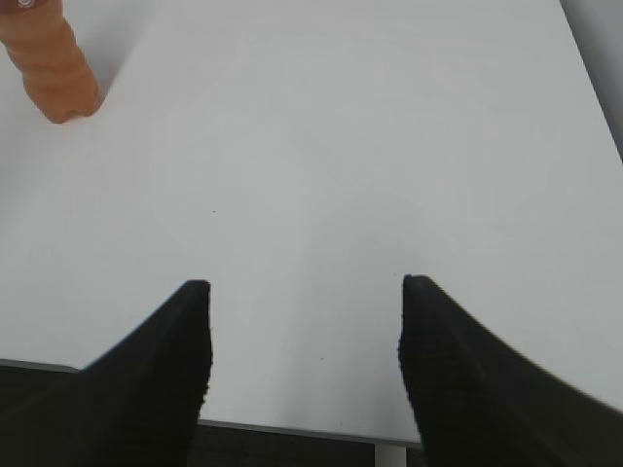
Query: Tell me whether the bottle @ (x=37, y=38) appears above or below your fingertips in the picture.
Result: above
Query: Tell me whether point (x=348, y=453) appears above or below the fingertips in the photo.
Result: below
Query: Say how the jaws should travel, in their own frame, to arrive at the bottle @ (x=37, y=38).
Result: left: 21.4 cm, up: 4.3 cm, forward: 32.1 cm
